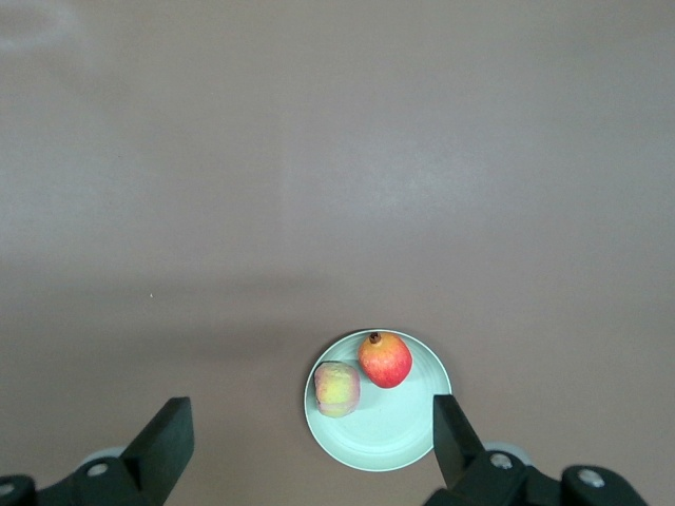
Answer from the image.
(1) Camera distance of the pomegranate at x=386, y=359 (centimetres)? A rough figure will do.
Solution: 56
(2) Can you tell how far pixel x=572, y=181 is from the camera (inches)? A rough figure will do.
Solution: 24
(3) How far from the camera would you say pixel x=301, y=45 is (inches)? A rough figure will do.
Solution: 23
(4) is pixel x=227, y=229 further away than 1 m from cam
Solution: No.
